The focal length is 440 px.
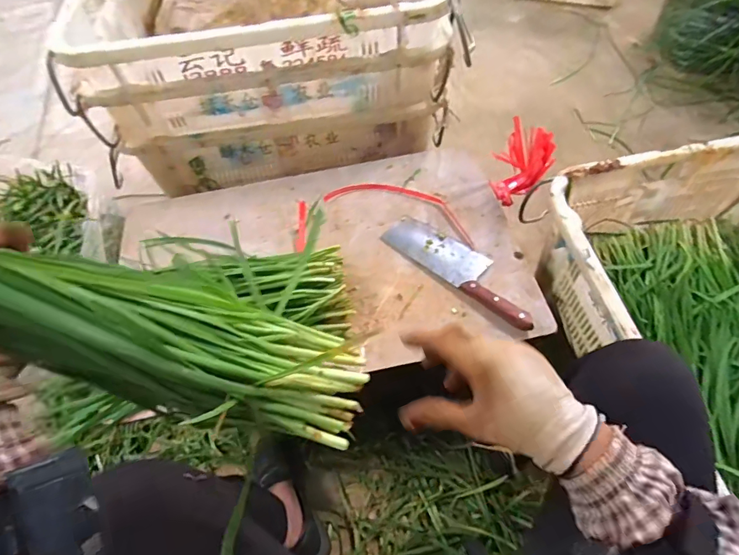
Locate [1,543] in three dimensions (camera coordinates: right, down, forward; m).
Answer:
(-0.196, 0.142, 0.236)

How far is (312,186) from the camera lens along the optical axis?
0.839 meters

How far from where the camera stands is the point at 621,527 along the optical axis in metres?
0.281

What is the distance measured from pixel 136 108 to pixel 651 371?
0.876 m

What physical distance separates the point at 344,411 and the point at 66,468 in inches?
6.92

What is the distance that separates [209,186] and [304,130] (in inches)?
9.72

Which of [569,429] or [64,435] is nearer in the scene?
[569,429]

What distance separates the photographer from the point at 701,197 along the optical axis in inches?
32.54

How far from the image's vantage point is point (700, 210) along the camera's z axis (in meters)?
0.843

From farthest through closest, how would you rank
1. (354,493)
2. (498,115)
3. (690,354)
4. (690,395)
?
(498,115) → (354,493) → (690,354) → (690,395)

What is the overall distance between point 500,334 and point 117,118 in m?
0.773

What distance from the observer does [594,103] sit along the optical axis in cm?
130.7

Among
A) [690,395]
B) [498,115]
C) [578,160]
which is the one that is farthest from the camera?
[498,115]

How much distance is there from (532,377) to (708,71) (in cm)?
147.9

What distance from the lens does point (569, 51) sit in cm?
164.4

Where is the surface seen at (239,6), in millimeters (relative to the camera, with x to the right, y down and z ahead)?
(-283, -591, 964)

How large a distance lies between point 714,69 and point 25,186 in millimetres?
1847

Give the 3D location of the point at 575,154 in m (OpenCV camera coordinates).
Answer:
(0.588, -0.350, 1.257)

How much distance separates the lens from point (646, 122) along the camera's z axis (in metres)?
1.272

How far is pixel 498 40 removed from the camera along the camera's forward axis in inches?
55.01

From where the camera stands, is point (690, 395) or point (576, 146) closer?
point (690, 395)

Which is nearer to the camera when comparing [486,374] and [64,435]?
[486,374]

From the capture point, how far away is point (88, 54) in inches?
27.55
